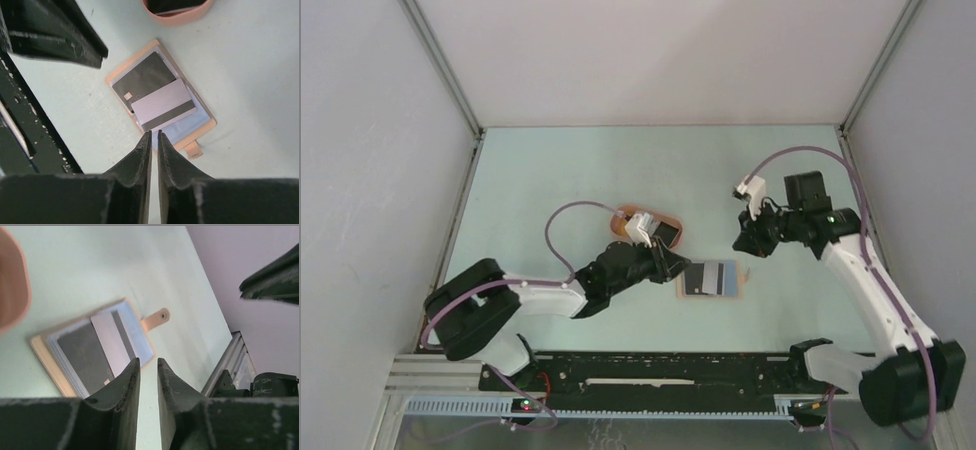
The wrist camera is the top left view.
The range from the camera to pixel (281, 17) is 10.8 in.
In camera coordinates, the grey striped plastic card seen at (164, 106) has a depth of 12.0 in.
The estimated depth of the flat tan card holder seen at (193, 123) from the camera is 11.8 in.
